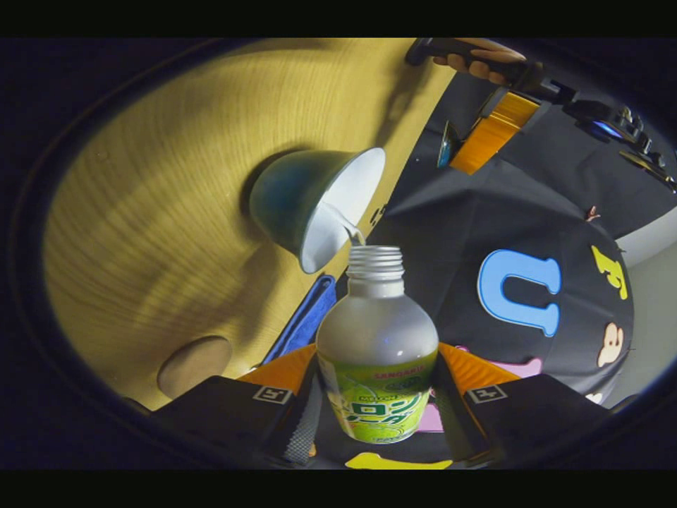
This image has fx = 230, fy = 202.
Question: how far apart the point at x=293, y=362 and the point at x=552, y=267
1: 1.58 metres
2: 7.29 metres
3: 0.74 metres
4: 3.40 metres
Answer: 3: 0.74 metres

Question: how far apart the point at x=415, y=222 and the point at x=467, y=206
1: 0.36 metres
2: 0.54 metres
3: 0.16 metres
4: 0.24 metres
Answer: 3: 0.16 metres

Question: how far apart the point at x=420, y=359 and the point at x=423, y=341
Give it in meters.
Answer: 0.01 metres

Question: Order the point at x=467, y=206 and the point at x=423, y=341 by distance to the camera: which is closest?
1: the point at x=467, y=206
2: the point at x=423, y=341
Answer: 2: the point at x=423, y=341

